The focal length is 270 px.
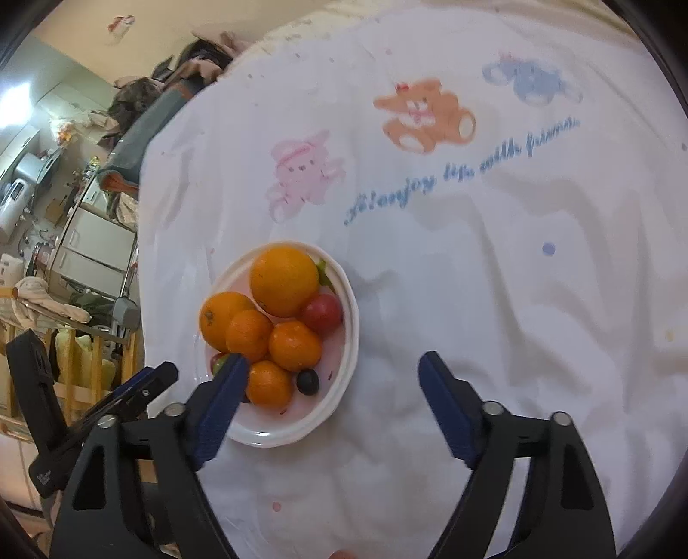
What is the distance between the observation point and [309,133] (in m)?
0.327

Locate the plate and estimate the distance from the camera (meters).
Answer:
(351, 340), 0.191 meters

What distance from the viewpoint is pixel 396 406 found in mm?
170

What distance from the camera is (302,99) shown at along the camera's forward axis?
367mm

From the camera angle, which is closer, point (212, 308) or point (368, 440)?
point (368, 440)

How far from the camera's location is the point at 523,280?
5.82 inches

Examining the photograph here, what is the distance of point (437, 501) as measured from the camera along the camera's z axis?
0.121 meters

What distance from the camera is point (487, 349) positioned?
15.0 centimetres

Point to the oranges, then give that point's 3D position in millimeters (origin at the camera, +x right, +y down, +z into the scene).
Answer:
[284,280], at (-38, -5, 203)

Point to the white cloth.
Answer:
[495,280]

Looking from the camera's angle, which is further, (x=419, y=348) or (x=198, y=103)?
(x=198, y=103)

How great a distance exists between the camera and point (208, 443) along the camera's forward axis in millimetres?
68

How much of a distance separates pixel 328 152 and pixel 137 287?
7.312 ft

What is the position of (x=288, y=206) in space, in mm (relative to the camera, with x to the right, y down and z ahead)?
(-53, -93, 296)

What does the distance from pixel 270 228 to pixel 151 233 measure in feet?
0.922

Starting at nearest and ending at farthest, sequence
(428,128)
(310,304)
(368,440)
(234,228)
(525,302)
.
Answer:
(525,302), (368,440), (310,304), (428,128), (234,228)

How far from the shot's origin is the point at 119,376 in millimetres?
1307

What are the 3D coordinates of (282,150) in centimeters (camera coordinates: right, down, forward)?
(-7.4, -19.5, 34.0)

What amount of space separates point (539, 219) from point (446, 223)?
78 millimetres

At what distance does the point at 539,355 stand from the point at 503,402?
0.126ft
